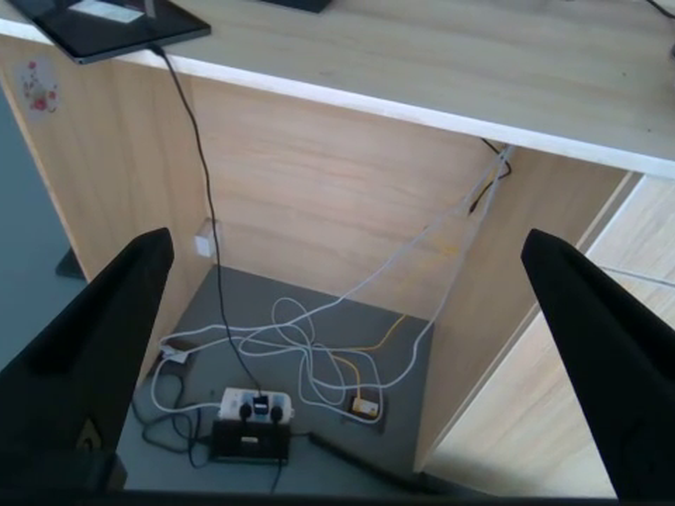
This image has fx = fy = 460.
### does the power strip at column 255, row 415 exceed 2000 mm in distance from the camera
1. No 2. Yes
1.

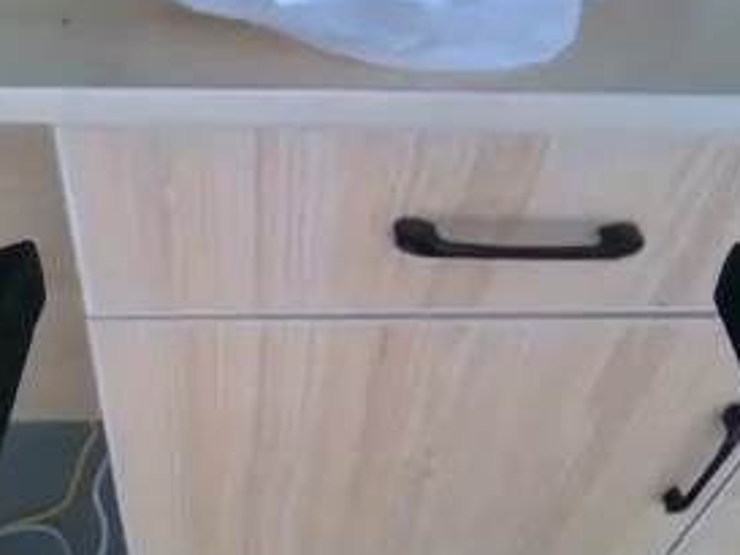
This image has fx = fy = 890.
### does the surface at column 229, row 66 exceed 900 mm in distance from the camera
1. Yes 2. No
2.

